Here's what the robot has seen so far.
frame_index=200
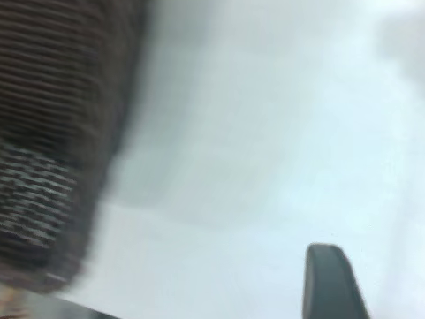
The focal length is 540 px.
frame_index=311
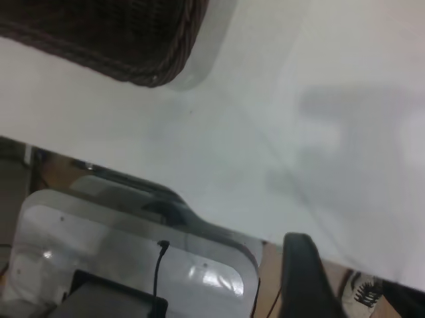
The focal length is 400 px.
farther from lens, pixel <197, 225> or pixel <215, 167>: pixel <197, 225>
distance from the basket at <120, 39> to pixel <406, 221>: 32 centimeters
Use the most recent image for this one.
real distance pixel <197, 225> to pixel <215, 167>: 43 centimeters
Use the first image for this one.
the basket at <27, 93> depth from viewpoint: 34 centimeters
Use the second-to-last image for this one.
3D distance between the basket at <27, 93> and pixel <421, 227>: 25 centimeters
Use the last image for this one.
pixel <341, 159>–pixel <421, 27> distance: 14 centimeters
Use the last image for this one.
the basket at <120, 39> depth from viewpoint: 38 centimeters
